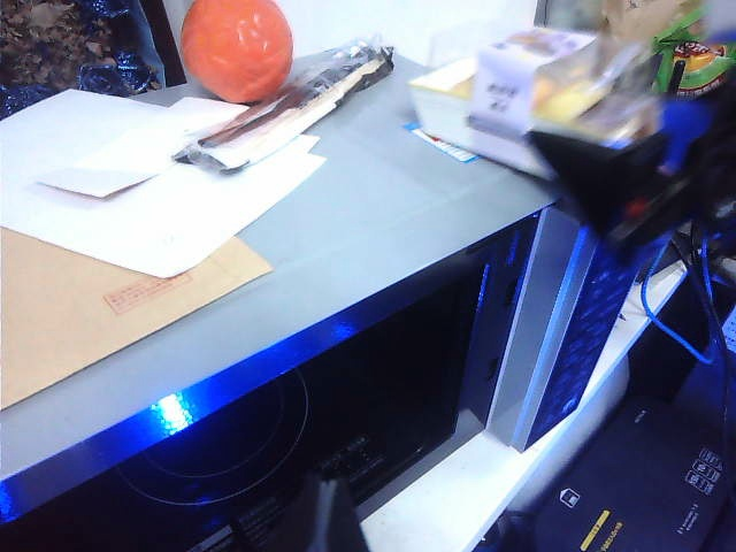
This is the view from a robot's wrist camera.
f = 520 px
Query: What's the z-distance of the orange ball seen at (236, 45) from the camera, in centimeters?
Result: I'd estimate 33.6 centimeters.
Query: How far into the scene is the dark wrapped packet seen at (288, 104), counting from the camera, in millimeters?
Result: Close to 362 millimeters.
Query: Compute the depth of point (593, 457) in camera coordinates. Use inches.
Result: Around 28.6 inches.
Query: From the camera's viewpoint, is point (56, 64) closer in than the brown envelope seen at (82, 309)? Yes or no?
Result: No
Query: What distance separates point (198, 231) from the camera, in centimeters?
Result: 26.2 centimeters or so.
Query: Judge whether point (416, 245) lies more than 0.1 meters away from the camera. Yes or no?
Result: Yes
